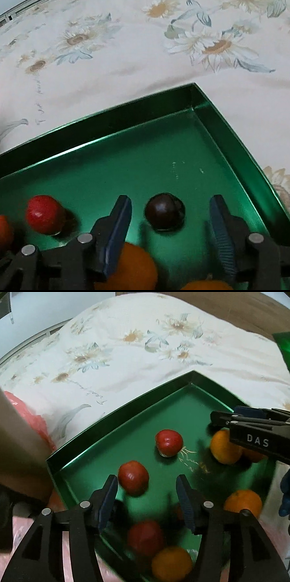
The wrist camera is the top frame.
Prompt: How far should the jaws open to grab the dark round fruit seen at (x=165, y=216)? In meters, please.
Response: 0.028 m wide.

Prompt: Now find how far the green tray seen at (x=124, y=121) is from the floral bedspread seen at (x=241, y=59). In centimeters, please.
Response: I get 17.5 cm.

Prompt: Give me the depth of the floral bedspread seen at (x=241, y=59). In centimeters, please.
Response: It's about 23.9 cm away.

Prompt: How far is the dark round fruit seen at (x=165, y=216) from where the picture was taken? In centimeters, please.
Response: Depth: 12.6 cm.

